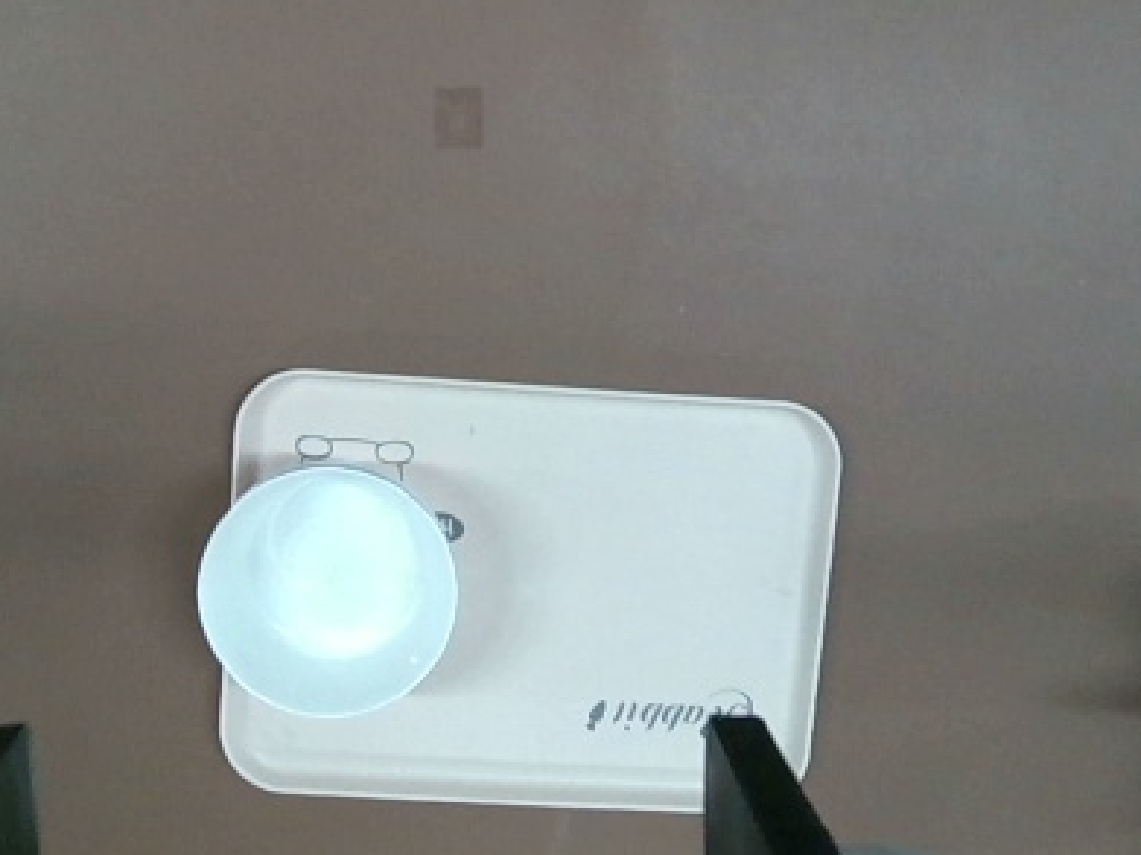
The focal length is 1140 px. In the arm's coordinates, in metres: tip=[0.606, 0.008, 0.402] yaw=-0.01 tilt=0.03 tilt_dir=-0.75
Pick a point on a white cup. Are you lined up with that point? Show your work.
White cup: at (331, 576)
Spot straight below the gripper: (410, 350)
Error right in the image: about -0.040 m
Error up in the image: about -0.109 m
Image right, in the arm's axes = (cos(yaw), sin(yaw)) = (cos(-0.01), sin(-0.01)) = (1.000, -0.010)
Image up, in the arm's axes = (-sin(yaw), cos(yaw)) = (0.010, 1.000)
Move = error right * image right + error up * image up = -0.040 * (1.000, -0.010) + (-0.109) * (0.010, 1.000) = (-0.041, -0.109) m
Target = tip + move = (0.606, 0.008) + (-0.041, -0.109) = (0.565, -0.101) m
Length of the move = sqrt((-0.041)^2 + (-0.109)^2) = 0.116 m
Lined up (within 0.02 m)? 0.116 >= 0.02, so no
